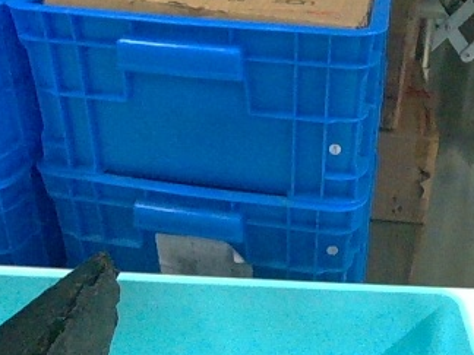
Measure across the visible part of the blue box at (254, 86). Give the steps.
Real span ≈ 30.3 cm
Edges: (42, 109), (384, 73)
Span in pixels = sqrt((384 - 42)^2 + (109 - 73)^2) = 344 px
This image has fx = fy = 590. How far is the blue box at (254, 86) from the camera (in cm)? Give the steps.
Depth = focal length * real span / span in pixels = 590 * 30.3 / 344 = 52.0 cm
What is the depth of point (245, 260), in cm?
55.6
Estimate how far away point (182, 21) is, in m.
0.46
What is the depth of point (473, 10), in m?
1.32
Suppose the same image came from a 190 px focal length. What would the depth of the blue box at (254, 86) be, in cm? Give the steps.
Depth = focal length * real span / span in pixels = 190 * 30.3 / 344 = 16.7 cm
